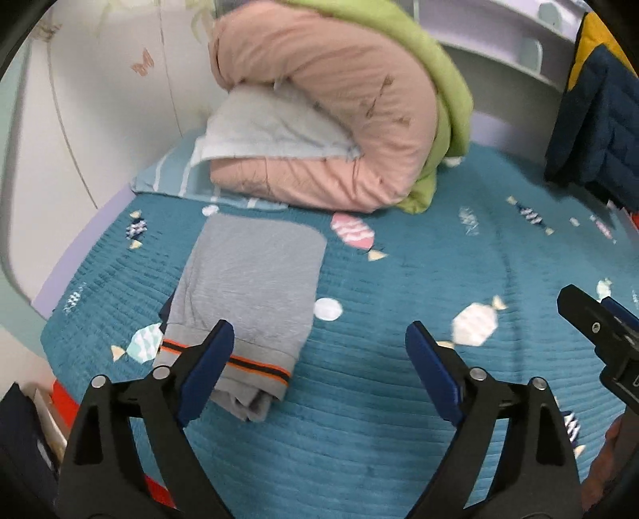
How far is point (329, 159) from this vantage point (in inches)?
16.75

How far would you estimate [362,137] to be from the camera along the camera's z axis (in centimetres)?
38.9

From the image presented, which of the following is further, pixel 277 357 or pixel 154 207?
pixel 154 207

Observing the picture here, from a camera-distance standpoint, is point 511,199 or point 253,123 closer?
point 253,123

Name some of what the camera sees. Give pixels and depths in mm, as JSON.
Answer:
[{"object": "rolled pink-and-green duvet", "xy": [342, 116], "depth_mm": 381}, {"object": "teal bed quilt", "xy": [399, 420], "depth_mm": 235}, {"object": "striped pillow", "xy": [168, 179], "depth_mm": 538}]

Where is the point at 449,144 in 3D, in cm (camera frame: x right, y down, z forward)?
(32.2, -27.7, 49.4)

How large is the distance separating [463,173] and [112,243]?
0.966 meters

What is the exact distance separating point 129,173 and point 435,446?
0.886 meters

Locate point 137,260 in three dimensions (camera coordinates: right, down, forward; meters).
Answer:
(-0.385, 0.007, 0.413)

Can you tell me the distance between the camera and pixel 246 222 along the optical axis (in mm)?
391

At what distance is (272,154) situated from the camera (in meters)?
0.438

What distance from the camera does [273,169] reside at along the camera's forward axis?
1.466ft

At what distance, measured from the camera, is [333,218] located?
47.6cm

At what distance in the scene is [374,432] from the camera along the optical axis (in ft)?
0.746

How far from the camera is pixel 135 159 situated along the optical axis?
0.516 meters

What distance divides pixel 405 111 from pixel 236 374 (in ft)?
1.468

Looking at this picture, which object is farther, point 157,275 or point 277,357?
point 157,275

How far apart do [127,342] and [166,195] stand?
0.413m
